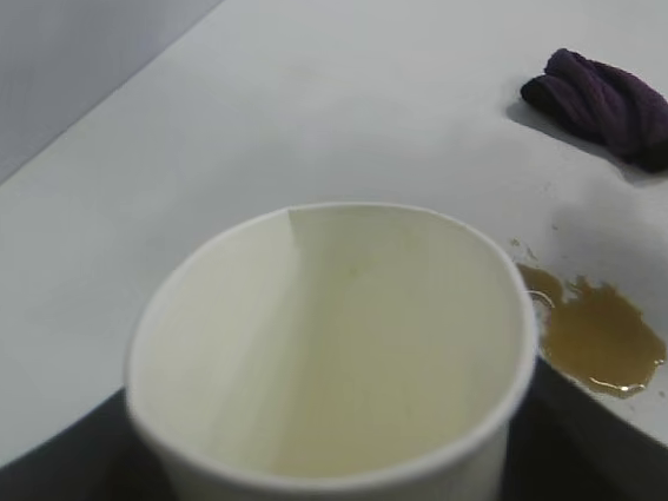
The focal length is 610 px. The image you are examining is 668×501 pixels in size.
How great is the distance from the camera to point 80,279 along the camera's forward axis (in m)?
0.287

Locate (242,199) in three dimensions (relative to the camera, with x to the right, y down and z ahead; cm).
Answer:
(-4.9, -2.7, 32.5)

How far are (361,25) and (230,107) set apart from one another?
0.416 ft

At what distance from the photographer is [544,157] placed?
36.6 cm

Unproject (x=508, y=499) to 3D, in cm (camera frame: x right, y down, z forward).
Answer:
(3.0, 4.3, 10.6)

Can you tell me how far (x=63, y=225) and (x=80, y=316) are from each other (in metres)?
0.054

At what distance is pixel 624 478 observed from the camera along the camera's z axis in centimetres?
7.1

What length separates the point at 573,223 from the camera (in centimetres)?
33.7

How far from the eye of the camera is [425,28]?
433 mm

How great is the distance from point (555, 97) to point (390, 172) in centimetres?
11.5

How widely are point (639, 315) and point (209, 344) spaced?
25.8 cm

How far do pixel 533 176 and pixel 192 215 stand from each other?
0.197 metres

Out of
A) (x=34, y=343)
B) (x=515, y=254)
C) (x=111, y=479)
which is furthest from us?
(x=515, y=254)

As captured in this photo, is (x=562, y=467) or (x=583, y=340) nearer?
(x=562, y=467)

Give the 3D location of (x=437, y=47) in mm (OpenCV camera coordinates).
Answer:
(73, -142, 421)

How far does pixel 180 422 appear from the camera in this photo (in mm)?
101

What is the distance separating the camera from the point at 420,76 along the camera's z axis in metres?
0.402

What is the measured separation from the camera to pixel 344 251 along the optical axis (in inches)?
5.53

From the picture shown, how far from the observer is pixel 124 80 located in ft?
1.207

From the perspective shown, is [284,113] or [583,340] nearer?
[583,340]

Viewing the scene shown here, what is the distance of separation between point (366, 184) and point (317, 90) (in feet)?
0.272

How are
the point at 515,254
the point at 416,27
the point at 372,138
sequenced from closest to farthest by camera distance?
1. the point at 515,254
2. the point at 372,138
3. the point at 416,27
